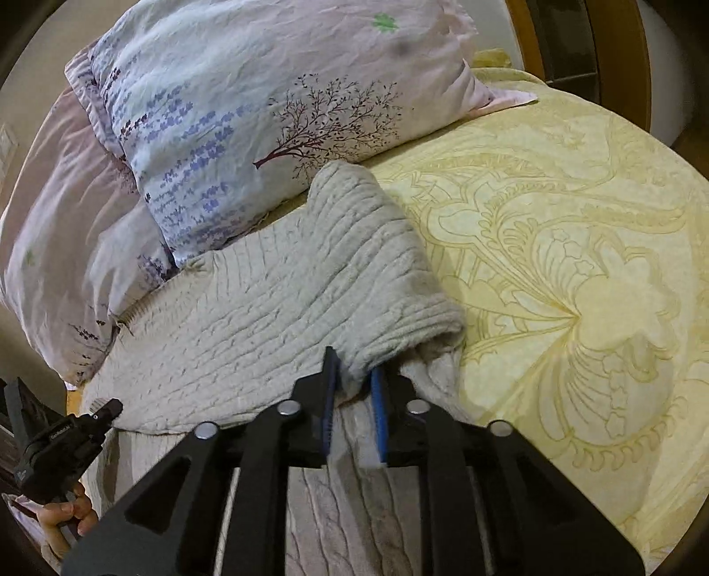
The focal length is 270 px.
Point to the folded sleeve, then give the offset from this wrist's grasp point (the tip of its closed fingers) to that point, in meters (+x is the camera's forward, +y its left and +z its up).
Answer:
[336,265], offset (0.013, 0.010, 0.049)

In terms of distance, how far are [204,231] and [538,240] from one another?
28.3cm

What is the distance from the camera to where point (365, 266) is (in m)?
0.132

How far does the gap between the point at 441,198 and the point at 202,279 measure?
0.236m

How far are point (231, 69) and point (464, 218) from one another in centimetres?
22.5

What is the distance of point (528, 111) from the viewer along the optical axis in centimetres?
20.8

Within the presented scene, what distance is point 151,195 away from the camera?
8.52 inches

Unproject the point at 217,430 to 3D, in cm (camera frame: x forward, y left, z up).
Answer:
(6.5, 4.0, -4.2)

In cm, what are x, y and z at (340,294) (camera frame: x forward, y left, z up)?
(14.0, 0.6, -0.3)

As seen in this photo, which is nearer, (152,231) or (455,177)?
(455,177)

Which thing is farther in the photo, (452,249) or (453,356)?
(452,249)

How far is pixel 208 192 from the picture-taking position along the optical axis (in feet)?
0.724

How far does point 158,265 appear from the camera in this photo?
27.4 cm

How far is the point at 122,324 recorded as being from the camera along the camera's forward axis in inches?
11.26

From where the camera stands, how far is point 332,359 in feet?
0.366

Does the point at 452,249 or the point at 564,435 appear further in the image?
the point at 452,249

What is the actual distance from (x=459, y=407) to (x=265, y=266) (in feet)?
0.561

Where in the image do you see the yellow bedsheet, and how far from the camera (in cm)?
(576,247), 11.6 cm

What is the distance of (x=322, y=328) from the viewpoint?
0.143 metres
